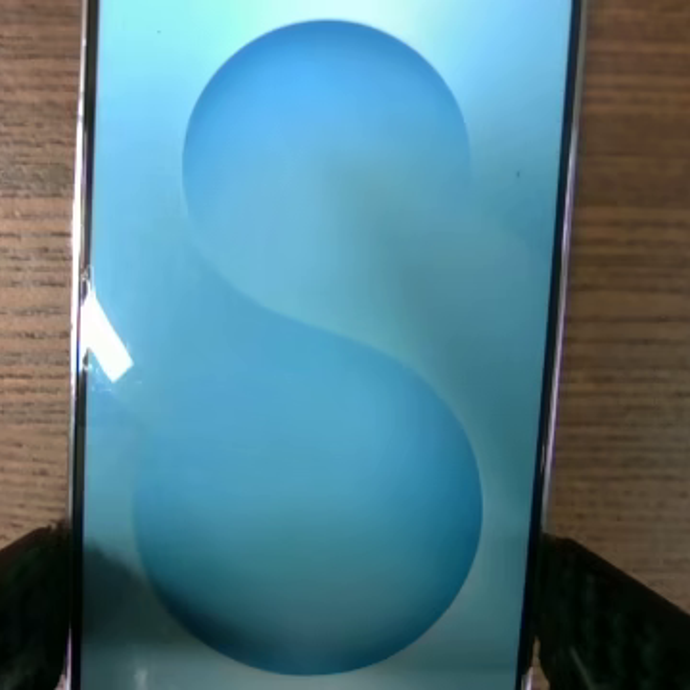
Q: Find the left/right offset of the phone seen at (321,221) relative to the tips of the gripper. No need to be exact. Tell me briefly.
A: 2mm to the right or so.
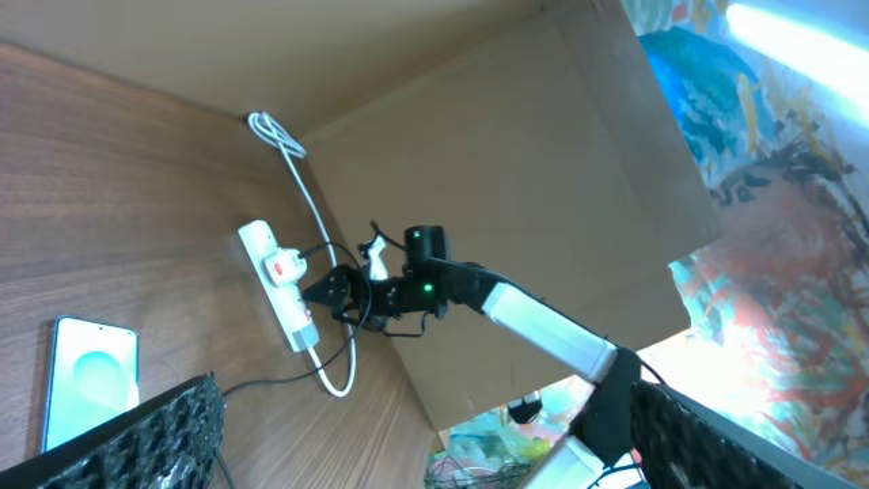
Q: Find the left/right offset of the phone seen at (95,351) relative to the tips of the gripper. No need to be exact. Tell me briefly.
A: 278mm to the left or so.
